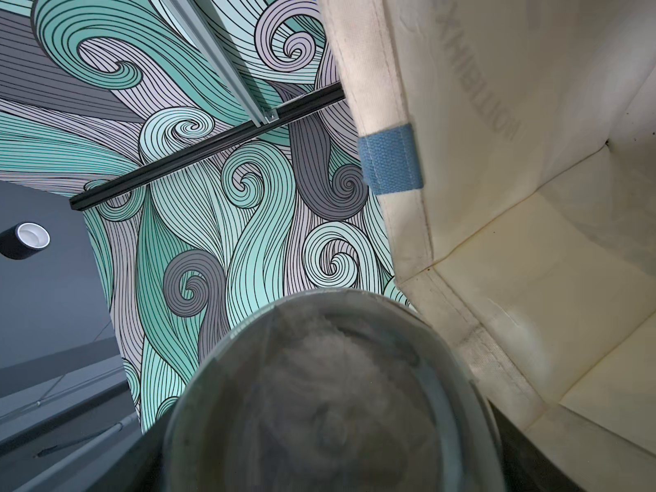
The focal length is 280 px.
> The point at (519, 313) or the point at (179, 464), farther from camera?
point at (519, 313)
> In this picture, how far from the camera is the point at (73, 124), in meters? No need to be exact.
0.56
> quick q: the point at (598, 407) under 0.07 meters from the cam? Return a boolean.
false
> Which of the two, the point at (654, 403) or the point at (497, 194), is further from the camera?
point at (497, 194)
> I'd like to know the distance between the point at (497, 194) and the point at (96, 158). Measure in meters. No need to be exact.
0.84
